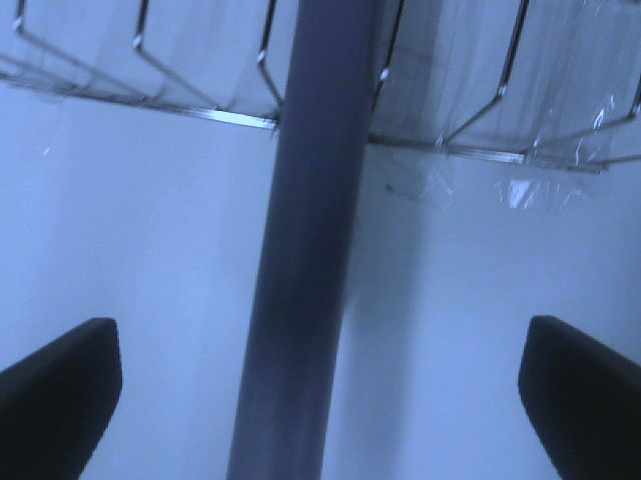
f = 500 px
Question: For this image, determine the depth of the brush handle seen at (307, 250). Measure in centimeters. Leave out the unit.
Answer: 15.8

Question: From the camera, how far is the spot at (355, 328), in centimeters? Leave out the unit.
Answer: 26.1

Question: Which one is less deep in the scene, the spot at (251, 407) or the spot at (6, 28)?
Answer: spot at (251, 407)

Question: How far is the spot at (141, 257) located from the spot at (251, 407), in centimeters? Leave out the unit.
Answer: 14.0

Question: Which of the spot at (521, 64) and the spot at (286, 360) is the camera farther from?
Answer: spot at (521, 64)

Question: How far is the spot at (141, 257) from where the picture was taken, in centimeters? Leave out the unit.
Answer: 26.6

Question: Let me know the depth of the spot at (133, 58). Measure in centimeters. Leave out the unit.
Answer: 25.3

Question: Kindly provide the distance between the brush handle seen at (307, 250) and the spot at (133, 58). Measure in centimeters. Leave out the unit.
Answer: 15.9

